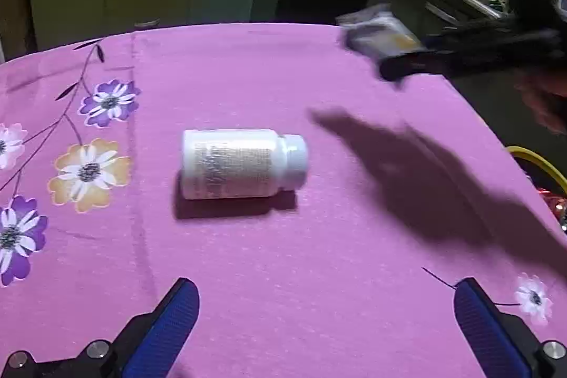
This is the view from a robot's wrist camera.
Suppose wrapping paper unrolled sideways across the frame reached the packet near column 376, row 30 first and the white pill bottle near column 242, row 163 second. Which edge, left or right, did it start at?
A: left B: right
Answer: B
Suppose the white pill bottle near column 242, row 163 stays put and the packet near column 376, row 30 is blown toward it. Would the packet near column 376, row 30 drift to the right in the photo?
A: no B: yes
Answer: A
If this photo were flipped upside down, would the white pill bottle near column 242, row 163 appear below the packet near column 376, row 30?
A: yes B: no
Answer: B
